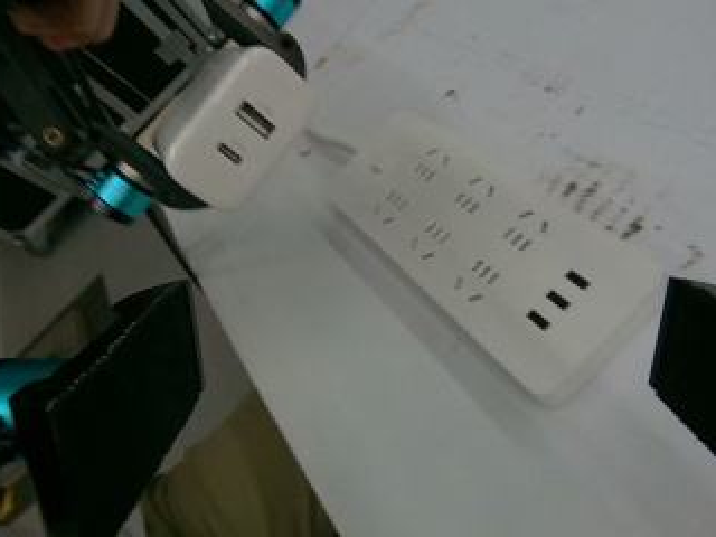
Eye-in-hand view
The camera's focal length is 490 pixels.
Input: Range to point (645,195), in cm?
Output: About 27.0 cm
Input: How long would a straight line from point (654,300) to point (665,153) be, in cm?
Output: About 9.9 cm
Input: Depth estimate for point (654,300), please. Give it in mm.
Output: About 232 mm
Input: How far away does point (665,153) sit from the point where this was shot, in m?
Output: About 0.275 m
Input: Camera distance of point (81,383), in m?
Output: About 0.063 m
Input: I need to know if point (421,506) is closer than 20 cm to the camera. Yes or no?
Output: No
